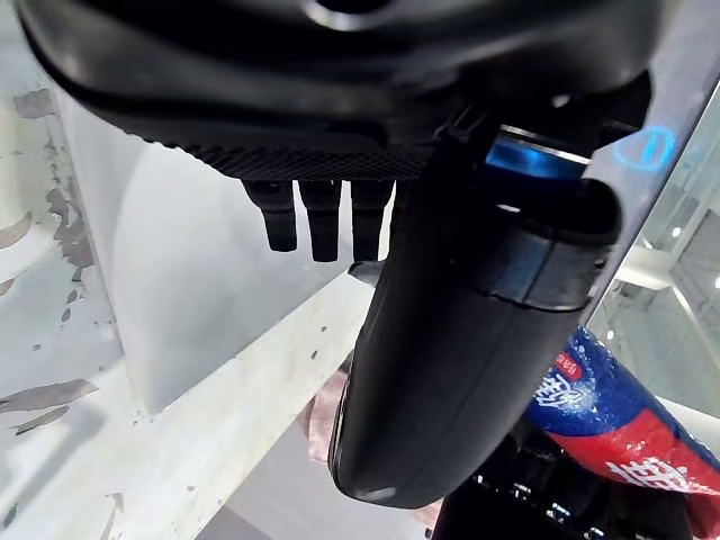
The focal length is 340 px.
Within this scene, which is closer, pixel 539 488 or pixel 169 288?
pixel 539 488

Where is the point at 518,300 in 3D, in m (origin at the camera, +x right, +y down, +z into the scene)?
(0.021, 0.003, 0.051)

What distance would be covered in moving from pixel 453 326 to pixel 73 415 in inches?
8.76

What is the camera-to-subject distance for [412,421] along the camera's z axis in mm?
70

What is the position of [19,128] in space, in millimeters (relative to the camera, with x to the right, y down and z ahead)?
(-135, -58, 128)

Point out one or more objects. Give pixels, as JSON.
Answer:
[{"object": "tube", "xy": [608, 433]}]

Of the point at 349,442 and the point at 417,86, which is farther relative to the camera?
the point at 349,442

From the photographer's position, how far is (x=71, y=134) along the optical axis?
14.4 centimetres

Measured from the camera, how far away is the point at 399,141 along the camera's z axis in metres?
0.06

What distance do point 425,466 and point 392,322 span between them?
0.04 metres

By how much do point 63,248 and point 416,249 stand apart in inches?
6.93

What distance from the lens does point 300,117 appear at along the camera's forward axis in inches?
2.21

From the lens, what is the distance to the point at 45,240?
14.7 centimetres

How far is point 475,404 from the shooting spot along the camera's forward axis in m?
0.06

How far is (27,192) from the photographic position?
13.6 centimetres

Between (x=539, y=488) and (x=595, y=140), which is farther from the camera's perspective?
(x=539, y=488)

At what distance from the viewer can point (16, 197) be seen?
0.13 meters

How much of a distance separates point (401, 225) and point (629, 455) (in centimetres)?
11.4
